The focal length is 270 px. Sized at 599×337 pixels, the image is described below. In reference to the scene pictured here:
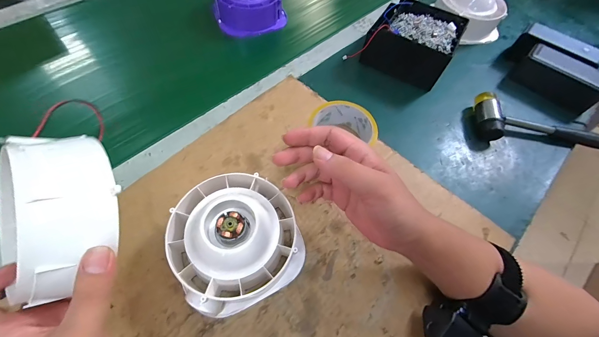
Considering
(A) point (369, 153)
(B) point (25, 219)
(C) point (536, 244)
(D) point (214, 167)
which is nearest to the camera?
(B) point (25, 219)

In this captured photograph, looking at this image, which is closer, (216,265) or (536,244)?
(216,265)

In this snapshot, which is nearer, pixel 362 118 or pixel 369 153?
pixel 369 153

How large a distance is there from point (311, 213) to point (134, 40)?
31.32 inches

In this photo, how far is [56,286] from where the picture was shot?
18.4 cm

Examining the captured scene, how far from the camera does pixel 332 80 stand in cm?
48.7

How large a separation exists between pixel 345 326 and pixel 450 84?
44.3 cm

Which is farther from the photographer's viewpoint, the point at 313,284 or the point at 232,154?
the point at 232,154

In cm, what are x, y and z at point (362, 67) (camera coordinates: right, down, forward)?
(11.6, -18.5, 50.1)

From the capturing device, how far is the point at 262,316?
0.936 ft

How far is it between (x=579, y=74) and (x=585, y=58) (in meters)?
0.049

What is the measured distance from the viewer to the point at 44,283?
179 millimetres

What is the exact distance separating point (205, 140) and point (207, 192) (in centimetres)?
11.0

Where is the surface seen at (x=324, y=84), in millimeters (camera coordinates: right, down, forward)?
(45, -147, 481)

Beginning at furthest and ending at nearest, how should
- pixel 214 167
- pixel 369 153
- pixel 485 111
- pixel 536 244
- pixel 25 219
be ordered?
pixel 536 244, pixel 485 111, pixel 214 167, pixel 369 153, pixel 25 219

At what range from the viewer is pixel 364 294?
30.1cm

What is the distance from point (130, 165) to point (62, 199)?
20.0 centimetres

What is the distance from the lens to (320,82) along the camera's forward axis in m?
0.483

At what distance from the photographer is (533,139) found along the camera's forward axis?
0.440 m

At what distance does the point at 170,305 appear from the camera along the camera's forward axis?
0.286 metres

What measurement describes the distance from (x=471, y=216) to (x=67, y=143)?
17.08 inches

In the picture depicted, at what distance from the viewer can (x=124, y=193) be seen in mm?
325

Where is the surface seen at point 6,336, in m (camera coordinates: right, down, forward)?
(-0.194, 0.111, 0.181)
